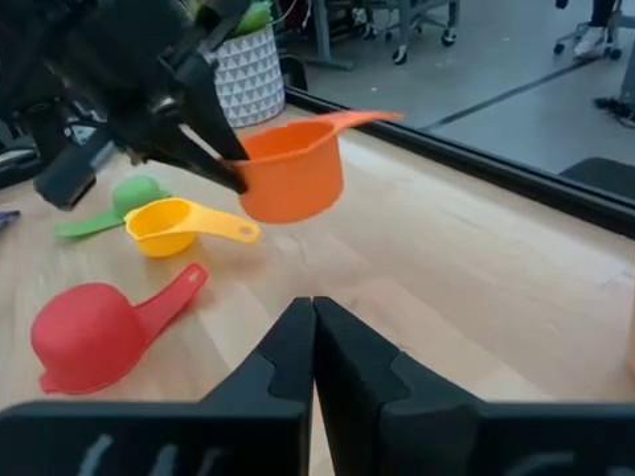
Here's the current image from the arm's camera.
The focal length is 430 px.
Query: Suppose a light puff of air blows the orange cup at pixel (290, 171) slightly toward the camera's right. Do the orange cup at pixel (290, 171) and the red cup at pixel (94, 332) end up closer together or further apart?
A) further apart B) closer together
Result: A
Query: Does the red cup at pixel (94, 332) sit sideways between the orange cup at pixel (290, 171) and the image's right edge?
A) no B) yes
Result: A
